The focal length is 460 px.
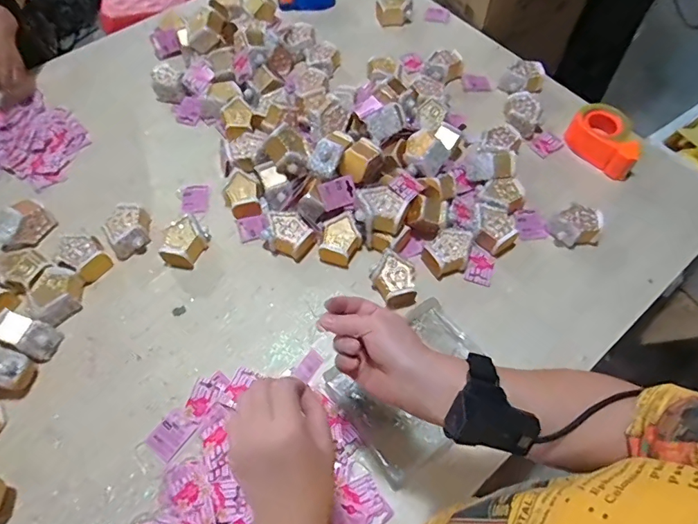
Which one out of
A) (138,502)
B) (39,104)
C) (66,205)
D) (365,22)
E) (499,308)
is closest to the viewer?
(138,502)

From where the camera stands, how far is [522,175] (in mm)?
837

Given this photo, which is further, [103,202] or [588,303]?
[103,202]

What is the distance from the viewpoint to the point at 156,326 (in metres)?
0.721

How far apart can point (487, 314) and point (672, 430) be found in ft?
1.293

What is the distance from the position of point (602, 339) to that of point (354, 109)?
553 mm

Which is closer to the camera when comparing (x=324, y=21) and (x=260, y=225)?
(x=260, y=225)

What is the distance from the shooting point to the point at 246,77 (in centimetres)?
89.9

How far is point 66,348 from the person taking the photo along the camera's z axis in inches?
27.96

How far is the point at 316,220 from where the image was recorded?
2.576 feet

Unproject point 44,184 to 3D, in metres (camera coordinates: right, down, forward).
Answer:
(-0.560, -0.143, 0.849)

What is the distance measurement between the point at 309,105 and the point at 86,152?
449 millimetres

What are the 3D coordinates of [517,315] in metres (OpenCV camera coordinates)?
(0.271, 0.086, 0.728)

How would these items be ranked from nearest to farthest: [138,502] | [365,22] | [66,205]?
[138,502] < [66,205] < [365,22]

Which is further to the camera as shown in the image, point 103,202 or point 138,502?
point 103,202

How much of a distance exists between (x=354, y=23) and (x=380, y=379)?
95.2 cm

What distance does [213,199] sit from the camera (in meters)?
0.824

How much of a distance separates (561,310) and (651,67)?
1555 mm

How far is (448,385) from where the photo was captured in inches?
15.75

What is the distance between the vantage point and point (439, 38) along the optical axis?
1068 mm

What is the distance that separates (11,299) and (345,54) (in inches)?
33.25

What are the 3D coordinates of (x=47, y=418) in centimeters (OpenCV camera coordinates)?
(-42.8, 22.2, 66.3)

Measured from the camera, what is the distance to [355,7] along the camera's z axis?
1077mm
